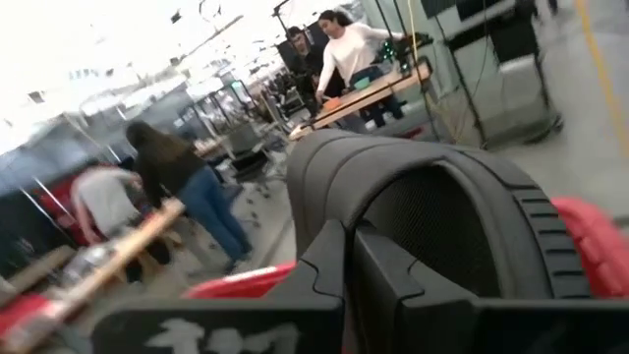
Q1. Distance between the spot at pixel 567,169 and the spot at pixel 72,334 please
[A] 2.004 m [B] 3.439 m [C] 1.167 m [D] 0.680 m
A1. [B]

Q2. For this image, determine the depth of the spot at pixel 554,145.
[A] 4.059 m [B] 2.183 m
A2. [B]

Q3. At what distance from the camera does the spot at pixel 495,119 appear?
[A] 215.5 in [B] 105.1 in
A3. [B]

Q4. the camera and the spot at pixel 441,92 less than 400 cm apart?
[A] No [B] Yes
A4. [B]

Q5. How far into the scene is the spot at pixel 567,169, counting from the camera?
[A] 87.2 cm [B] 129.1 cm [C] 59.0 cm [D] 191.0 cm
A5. [D]

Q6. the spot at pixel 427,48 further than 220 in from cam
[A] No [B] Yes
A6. [A]

